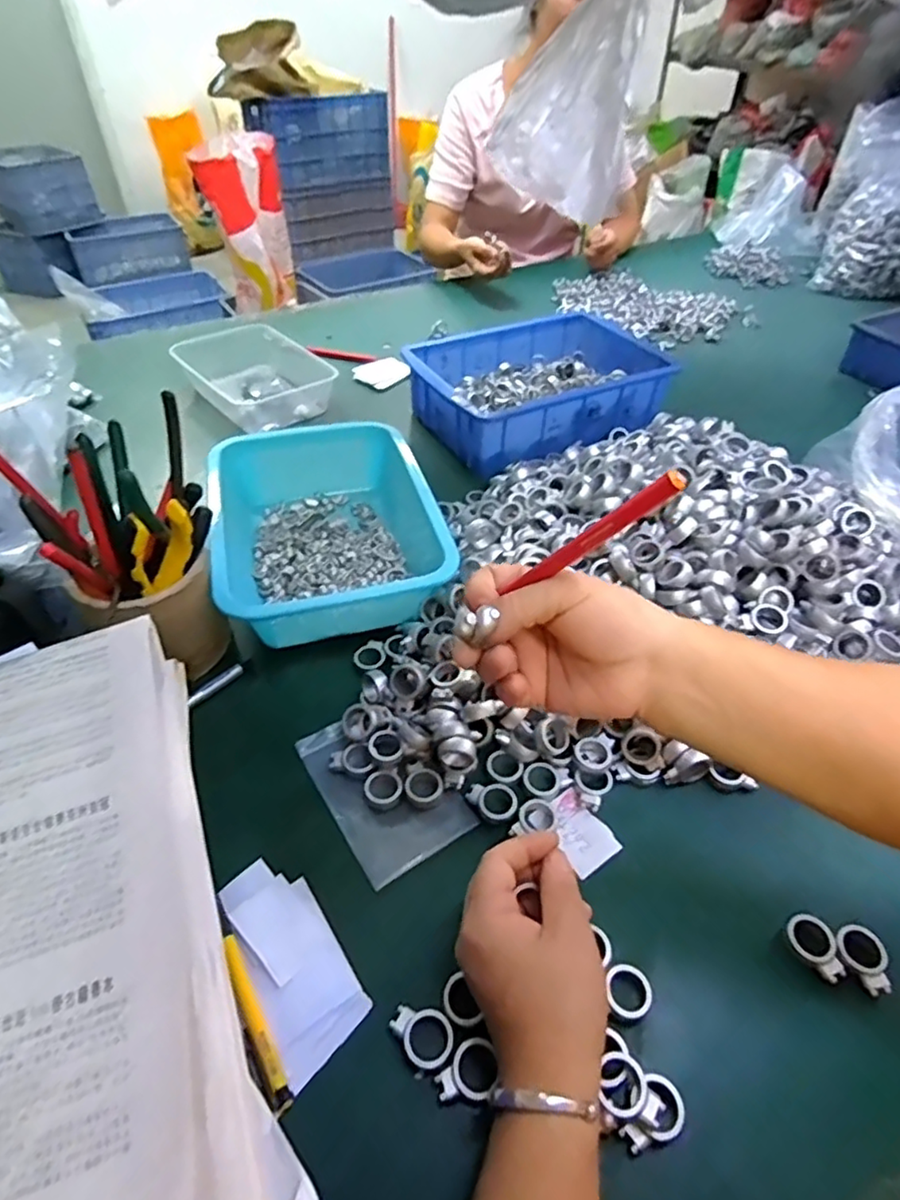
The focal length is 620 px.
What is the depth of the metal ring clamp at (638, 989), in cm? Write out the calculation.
Edges: (629, 964), (629, 1024)
Real size across the line of sight ≈ 3.3 cm
Size in pixels = 1024 - 964 = 60 px
Depth = focal length * real size / size in pixels = 620 * 3.3 / 60 = 34.1 cm
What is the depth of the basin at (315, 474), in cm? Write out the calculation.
Edges: (208, 544), (456, 544)
Real size across the line of sight ≈ 23.5 cm
Size in pixels = 456 - 208 = 248 px
Depth = focal length * real size / size in pixels = 620 * 23.5 / 248 = 58.8 cm
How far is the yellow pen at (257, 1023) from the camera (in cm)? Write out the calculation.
Edges: (226, 935), (284, 1111)
Real size across the line of sight ≈ 9.9 cm
Size in pixels = sqrt((284 - 226)^2 + (1111 - 935)^2) = 185 px
Depth = focal length * real size / size in pixels = 620 * 9.9 / 185 = 33.2 cm
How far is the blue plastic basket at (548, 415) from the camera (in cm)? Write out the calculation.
Edges: (416, 418), (676, 364)
Real size across the line of sight ≈ 34.2 cm
Size in pixels = sqrt((676 - 416)^2 + (418 - 364)^2) = 266 px
Depth = focal length * real size / size in pixels = 620 * 34.2 / 266 = 79.7 cm
